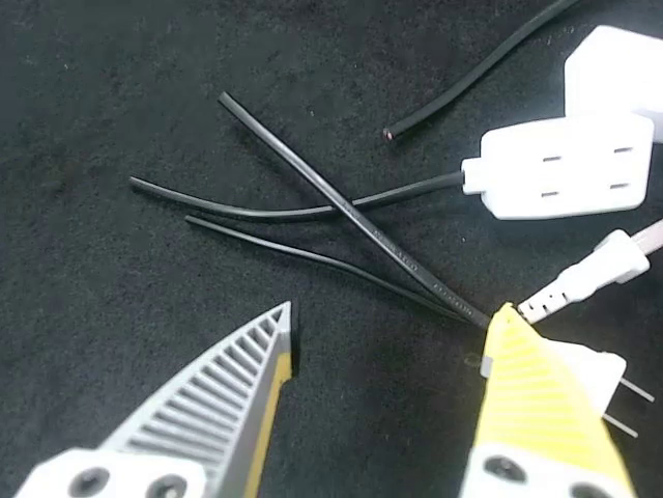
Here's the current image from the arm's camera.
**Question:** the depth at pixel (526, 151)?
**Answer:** 0.15m

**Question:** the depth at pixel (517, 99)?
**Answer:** 0.19m

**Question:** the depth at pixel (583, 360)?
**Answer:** 0.15m

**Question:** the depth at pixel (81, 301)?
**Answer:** 0.17m

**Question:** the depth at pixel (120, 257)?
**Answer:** 0.18m

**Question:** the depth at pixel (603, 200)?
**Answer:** 0.15m

